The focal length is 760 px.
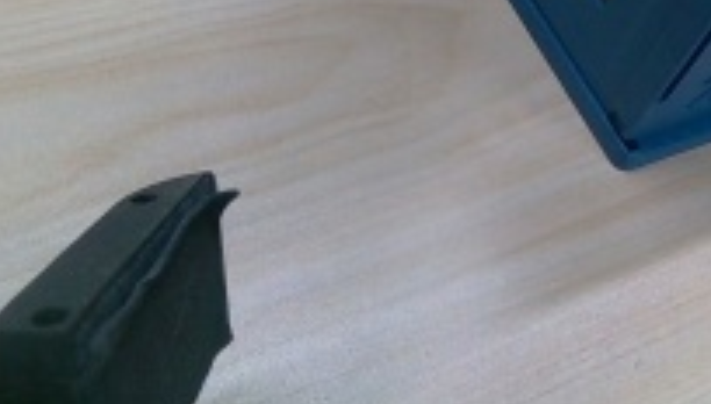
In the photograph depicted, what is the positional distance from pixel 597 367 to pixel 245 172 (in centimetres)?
8.1

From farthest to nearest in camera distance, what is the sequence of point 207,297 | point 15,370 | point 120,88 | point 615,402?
point 120,88, point 615,402, point 207,297, point 15,370

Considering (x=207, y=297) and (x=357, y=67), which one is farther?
(x=357, y=67)

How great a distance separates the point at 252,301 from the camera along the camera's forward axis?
0.14 m

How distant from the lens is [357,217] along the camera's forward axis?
156mm

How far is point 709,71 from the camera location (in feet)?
0.49

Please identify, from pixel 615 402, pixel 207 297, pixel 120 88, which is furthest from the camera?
pixel 120 88

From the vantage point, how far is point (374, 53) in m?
0.18

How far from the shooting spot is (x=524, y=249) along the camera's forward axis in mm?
157

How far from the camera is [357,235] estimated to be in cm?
15.4

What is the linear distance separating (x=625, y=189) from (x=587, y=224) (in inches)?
0.57

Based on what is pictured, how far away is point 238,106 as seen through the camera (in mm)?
166

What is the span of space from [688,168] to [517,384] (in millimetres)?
70

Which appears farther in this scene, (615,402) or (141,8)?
(141,8)

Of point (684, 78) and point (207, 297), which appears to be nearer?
point (207, 297)

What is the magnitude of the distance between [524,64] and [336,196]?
0.06 m

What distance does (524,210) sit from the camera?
0.16 meters

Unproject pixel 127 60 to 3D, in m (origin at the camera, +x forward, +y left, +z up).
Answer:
(0.168, 0.049, 0.031)

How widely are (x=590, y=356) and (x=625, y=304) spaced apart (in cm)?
1.5

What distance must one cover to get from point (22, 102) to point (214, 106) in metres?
0.04

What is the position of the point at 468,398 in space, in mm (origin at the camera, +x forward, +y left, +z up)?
(141, -21, -36)

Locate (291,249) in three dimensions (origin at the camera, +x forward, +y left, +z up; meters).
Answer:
(0.151, 0.012, -0.009)

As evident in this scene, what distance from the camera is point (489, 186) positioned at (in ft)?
0.54
